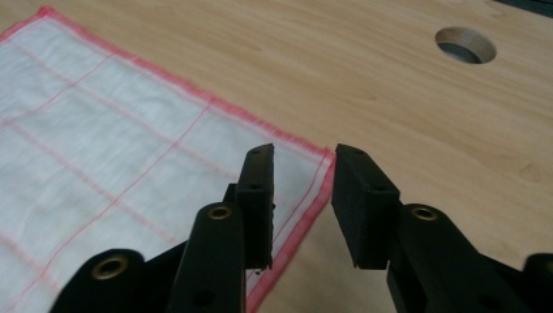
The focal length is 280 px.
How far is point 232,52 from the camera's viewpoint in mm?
224

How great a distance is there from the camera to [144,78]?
20.7cm

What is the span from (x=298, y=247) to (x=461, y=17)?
26.0 centimetres

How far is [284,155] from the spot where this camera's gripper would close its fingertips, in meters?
0.064

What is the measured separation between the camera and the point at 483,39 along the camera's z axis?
24.3 cm

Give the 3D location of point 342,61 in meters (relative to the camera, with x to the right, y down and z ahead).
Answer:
(0.053, -0.075, 0.221)

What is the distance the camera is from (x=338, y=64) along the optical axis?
22.0 centimetres

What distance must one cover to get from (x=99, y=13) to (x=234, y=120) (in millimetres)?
173

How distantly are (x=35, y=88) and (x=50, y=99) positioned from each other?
0.018m

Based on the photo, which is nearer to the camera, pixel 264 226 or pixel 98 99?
pixel 264 226

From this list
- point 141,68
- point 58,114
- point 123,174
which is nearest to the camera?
point 123,174

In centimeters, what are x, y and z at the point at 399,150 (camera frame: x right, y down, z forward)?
(7.9, -0.4, 17.9)

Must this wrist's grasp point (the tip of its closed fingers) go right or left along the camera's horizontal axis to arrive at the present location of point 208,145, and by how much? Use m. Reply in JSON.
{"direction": "left", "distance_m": 0.051}

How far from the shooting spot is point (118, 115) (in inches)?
7.42

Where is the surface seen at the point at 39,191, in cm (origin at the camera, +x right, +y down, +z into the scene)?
(-13.4, 1.9, 15.9)

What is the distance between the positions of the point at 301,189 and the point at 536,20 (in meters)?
0.280

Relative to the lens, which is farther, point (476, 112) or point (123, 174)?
point (476, 112)

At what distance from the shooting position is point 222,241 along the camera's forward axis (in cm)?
6.5

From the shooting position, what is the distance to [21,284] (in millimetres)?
135

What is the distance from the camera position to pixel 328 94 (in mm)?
203

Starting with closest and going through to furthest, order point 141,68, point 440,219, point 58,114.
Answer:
point 440,219 < point 58,114 < point 141,68

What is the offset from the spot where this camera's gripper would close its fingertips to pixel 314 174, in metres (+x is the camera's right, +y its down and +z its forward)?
(0.015, 0.002, 0.057)

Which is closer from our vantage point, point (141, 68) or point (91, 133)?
point (91, 133)

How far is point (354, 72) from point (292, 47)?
5.3 centimetres

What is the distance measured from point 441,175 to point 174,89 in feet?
0.609

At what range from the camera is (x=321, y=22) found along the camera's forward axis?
0.810ft

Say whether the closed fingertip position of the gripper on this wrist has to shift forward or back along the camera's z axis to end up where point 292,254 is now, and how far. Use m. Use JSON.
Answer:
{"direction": "forward", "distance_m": 0.033}
